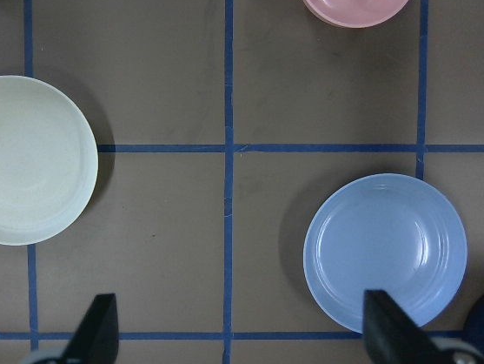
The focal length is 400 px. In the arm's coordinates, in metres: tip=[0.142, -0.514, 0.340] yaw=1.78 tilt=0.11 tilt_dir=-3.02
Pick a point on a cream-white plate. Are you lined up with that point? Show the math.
Cream-white plate: pixel (13, 159)
Spot straight below the gripper: (216, 202)
Gap right in the image ≈ -0.247 m
Gap up in the image ≈ 0.058 m
Image right, in the arm's axes = (cos(yaw), sin(yaw)) = (cos(1.78), sin(1.78)) = (-0.208, 0.978)
Image up, in the arm's axes = (-sin(yaw), cos(yaw)) = (-0.978, -0.208)
Move = gap right × image right + gap up × image up = -0.247 × (-0.208, 0.978) + 0.058 × (-0.978, -0.208) = (-0.005, -0.254) m
Target = tip + move = (0.142, -0.514) + (-0.005, -0.254) = (0.137, -0.768) m
Distance to move = √((-0.005)² + (-0.254)²) = 0.254 m
Lined up (within 0.02 m)? 0.254 ≥ 0.02, so no
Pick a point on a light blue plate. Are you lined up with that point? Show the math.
Light blue plate: pixel (386, 252)
Spot straight below the gripper: (216, 202)
Gap right in the image ≈ 0.214 m
Gap up in the image ≈ -0.068 m
Image right, in the arm's axes = (cos(yaw), sin(yaw)) = (cos(1.78), sin(1.78)) = (-0.208, 0.978)
Image up, in the arm's axes = (-sin(yaw), cos(yaw)) = (-0.978, -0.208)
Move = gap right × image right + gap up × image up = 0.214 × (-0.208, 0.978) + (-0.068) × (-0.978, -0.208) = (0.022, 0.223) m
Target = tip + move = (0.142, -0.514) + (0.022, 0.223) = (0.164, -0.291) m
Distance to move = √(0.022² + 0.223²) = 0.224 m
Lined up (within 0.02 m)? 0.224 ≥ 0.02, so no
